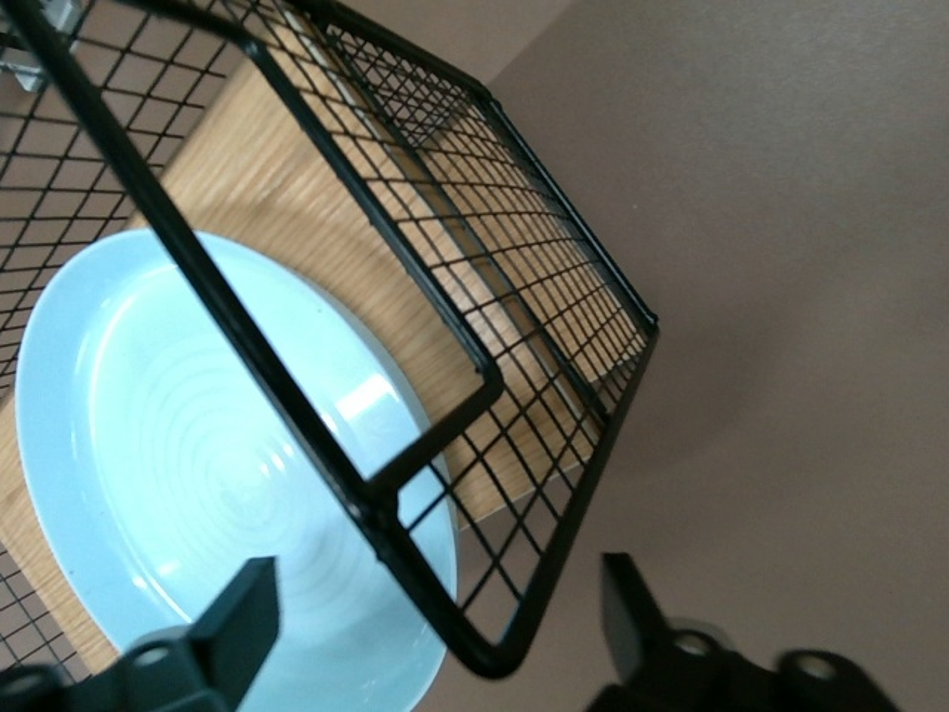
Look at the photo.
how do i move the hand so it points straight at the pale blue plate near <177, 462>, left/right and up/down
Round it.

10 centimeters to the left, 2 centimeters up

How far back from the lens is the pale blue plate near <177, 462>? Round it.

21 centimeters

